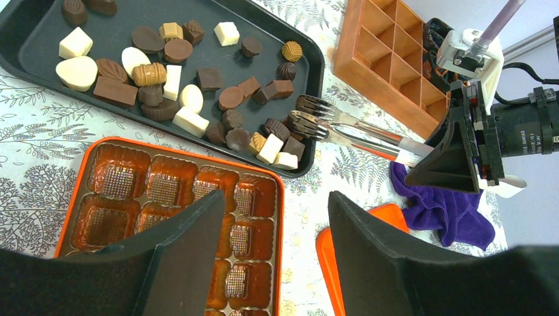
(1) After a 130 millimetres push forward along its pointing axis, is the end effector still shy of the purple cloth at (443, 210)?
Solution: yes
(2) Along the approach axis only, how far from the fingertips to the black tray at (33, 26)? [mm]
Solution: about 192 millimetres
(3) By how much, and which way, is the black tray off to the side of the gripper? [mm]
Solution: left 236 millimetres
